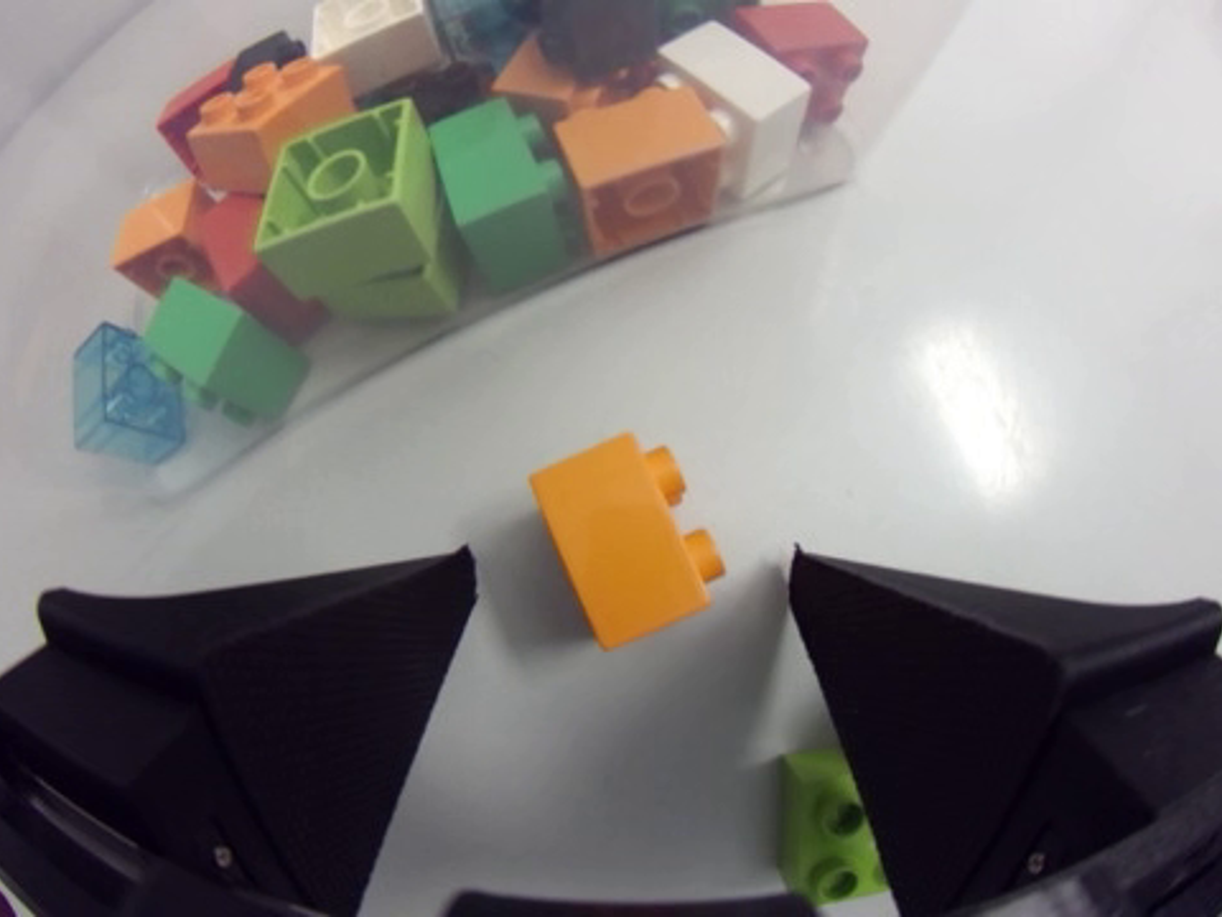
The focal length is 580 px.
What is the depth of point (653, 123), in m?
0.091
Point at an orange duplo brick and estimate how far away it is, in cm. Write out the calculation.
Pixel: (622, 541)
Endpoints: (590, 446), (669, 622)
Apparent span = √((669 - 590)² + (622 - 446)²) = 193 px
True span ≈ 3.1 cm
Distance from the camera = focal length · true span / apparent span = 580 · 3.1 / 193 = 9.3 cm
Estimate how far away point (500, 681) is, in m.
0.114
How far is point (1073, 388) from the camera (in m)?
0.122
